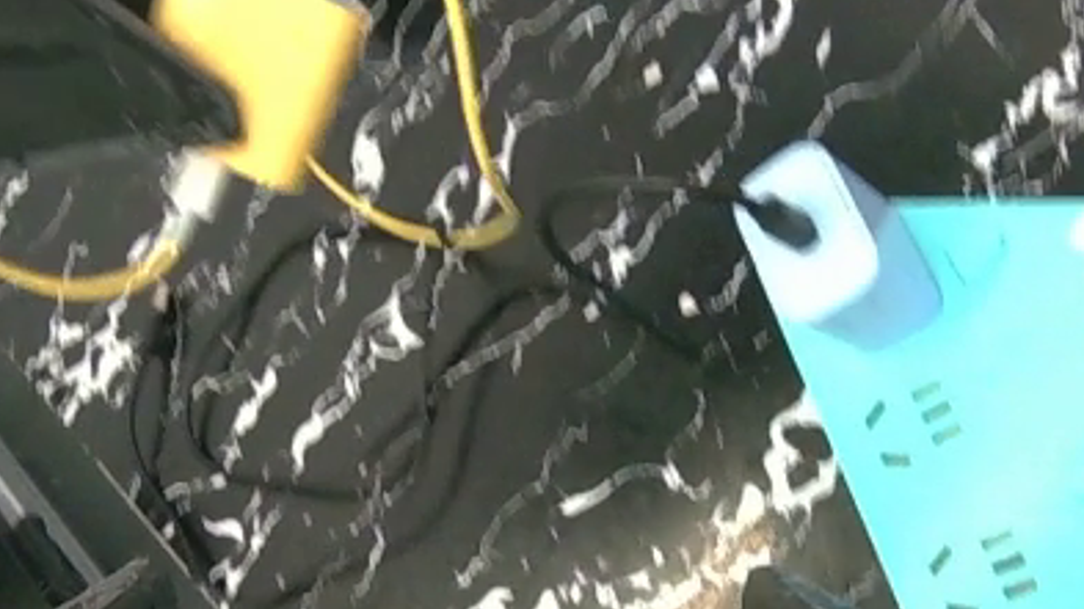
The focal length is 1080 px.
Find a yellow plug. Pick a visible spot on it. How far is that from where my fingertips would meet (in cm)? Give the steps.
Where the fingertips would meet: pixel (455, 591), depth: about 14.9 cm
Yellow plug: pixel (257, 26), depth: about 22.6 cm
Ahead = object depth - fingertip depth = 22.6 - 14.9 = 7.7 cm
Right of the fingertips: about -4.2 cm
Down from the fingertips: about -10.8 cm
Straight-line distance = sqrt(ahead^2 + right^2 + down^2) = sqrt(7.7^2 + (-4.2)^2 + (-10.8)^2) = 13.9 cm
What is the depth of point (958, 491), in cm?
26.7
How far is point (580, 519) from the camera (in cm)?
35.5
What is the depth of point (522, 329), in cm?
38.4
